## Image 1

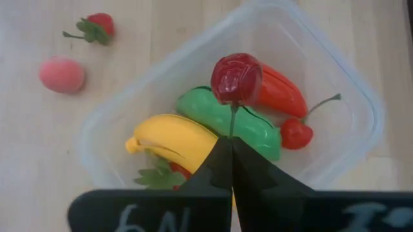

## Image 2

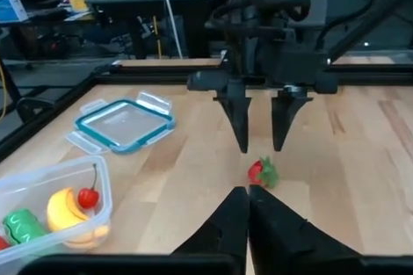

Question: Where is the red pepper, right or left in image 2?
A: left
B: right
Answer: A

